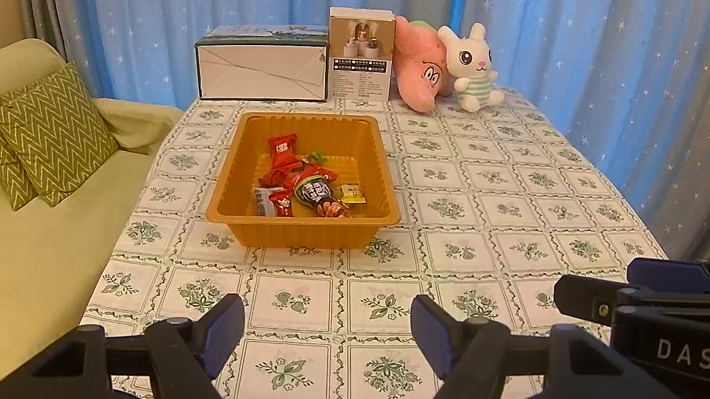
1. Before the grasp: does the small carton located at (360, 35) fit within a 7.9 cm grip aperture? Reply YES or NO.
NO
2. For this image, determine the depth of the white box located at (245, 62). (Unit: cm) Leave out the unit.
78.2
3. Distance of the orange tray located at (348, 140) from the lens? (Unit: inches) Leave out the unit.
25.5
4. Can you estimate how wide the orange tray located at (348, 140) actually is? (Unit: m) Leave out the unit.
0.211
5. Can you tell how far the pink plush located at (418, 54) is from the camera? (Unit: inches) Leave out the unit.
31.9
